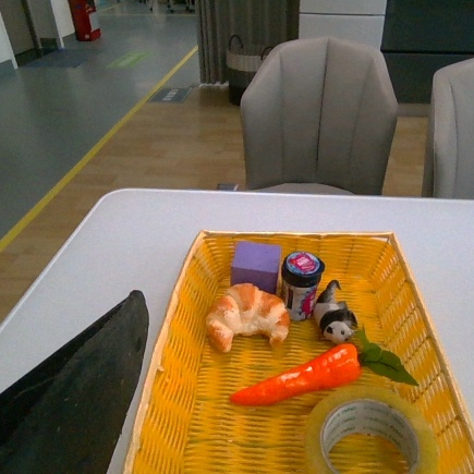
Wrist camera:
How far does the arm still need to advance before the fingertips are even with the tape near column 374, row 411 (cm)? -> 18.0
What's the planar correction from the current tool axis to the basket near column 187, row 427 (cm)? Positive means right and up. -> [-9.5, -31.2]
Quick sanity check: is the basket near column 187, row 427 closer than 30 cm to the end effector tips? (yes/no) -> no
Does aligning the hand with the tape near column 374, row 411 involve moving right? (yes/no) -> yes
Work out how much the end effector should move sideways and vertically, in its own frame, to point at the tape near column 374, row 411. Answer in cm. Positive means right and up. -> [8.0, -28.5]
